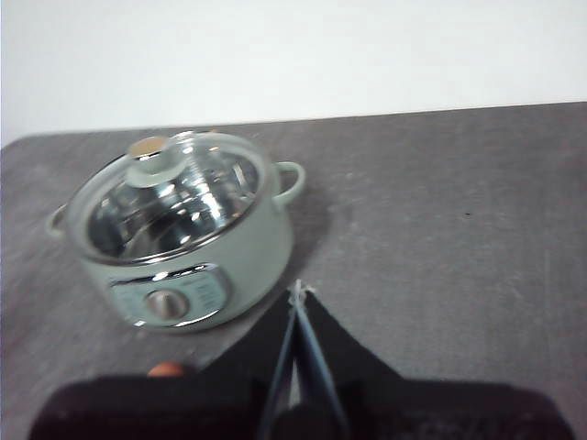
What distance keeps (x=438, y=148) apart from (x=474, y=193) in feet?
0.405

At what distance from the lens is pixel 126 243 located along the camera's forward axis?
1.712 ft

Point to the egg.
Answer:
(167, 368)

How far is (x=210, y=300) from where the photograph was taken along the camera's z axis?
1.370ft

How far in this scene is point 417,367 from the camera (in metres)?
0.403

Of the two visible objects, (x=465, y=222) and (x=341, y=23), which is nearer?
(x=465, y=222)

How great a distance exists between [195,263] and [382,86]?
0.508m

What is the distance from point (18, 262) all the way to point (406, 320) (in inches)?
22.83

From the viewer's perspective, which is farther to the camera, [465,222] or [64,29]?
[64,29]

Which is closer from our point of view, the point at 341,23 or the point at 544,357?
the point at 544,357

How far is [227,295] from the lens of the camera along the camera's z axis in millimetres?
427

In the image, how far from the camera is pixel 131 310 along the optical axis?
41.7 centimetres

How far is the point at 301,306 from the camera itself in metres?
0.115

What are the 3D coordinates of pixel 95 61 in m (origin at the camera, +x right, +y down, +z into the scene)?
(-0.410, -0.314, 0.831)

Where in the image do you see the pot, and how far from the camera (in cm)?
[248, 256], 42.9 cm

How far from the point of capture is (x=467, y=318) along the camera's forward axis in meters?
0.430

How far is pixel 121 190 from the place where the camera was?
0.520 m

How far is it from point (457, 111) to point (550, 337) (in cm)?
45.2

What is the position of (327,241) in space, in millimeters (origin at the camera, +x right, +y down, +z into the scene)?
(36, 31, 552)
